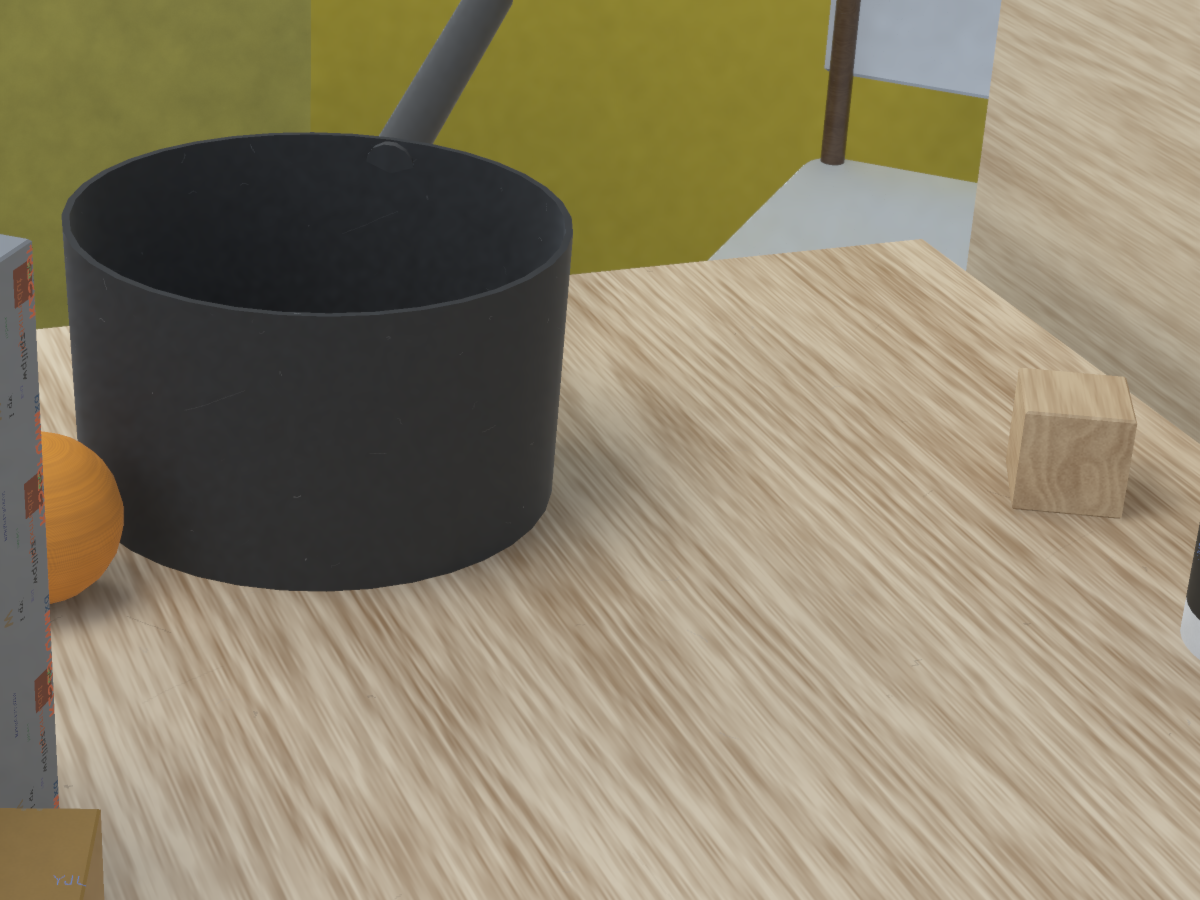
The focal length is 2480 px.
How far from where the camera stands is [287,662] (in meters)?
0.894

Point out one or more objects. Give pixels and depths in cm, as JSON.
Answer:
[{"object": "pot", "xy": [323, 397], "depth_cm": 90.3}]

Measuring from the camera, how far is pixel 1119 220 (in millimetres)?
1206

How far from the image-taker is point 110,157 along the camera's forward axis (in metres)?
2.438

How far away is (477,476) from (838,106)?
191.5cm

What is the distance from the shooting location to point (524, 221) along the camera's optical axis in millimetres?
1034

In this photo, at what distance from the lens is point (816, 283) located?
4.095 feet

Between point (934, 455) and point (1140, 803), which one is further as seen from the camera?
point (934, 455)

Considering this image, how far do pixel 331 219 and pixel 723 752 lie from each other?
0.342 meters

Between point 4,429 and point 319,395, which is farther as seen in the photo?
point 319,395

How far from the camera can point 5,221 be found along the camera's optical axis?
2.426 metres

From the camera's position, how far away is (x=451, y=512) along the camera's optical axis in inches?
37.26

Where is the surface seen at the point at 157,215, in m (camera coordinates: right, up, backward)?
(-0.186, 0.099, -1.041)

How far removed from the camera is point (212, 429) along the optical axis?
2.997 feet

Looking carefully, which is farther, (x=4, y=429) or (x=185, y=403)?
(x=185, y=403)

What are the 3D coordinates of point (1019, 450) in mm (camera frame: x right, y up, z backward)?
(174, 0, -1025)

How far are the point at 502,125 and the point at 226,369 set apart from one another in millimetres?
2707

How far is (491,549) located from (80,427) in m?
0.169
